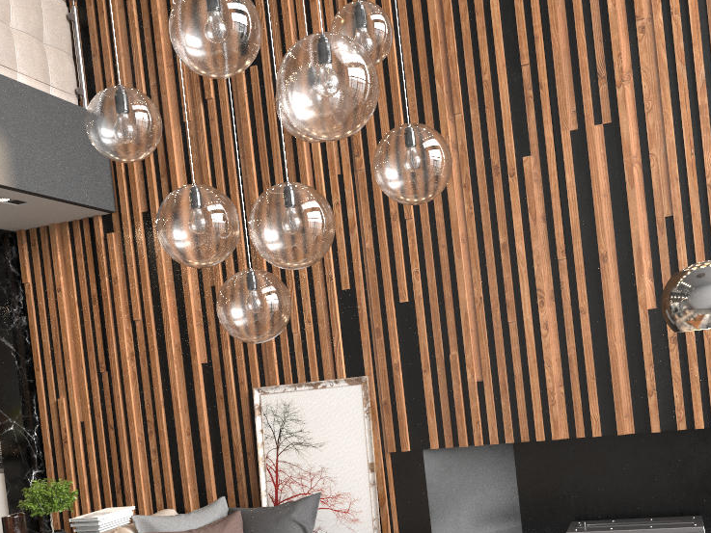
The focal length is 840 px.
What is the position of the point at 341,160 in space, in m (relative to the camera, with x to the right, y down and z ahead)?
(-0.07, -0.59, 4.94)

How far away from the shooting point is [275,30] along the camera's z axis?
5155 millimetres

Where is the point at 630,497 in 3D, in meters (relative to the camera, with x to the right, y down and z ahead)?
(1.58, 1.32, 4.67)

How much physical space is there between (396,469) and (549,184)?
1.78 metres

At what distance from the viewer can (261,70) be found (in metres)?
5.19

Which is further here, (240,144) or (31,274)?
(31,274)

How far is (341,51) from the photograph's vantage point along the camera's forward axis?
193 centimetres

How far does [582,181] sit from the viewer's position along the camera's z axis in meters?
4.49

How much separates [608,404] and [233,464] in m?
2.24

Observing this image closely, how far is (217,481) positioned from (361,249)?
1.67 metres

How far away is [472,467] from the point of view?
15.7 feet

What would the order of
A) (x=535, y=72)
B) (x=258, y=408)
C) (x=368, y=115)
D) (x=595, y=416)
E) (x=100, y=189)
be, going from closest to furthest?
(x=368, y=115) < (x=595, y=416) < (x=535, y=72) < (x=258, y=408) < (x=100, y=189)

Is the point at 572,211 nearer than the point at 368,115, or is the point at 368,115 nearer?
the point at 368,115

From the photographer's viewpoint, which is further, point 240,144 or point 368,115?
point 240,144

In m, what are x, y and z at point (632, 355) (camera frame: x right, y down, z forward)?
(1.44, 0.46, 4.32)

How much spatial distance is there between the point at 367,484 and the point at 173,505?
1320 mm

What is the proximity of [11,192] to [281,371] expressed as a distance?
5.76ft

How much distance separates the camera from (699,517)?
4433mm

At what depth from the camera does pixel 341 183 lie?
16.3 feet

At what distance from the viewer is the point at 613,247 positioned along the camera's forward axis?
439cm

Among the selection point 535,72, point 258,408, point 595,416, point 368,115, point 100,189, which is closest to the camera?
point 368,115

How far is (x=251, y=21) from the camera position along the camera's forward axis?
2.10m

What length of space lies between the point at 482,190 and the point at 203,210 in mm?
2537
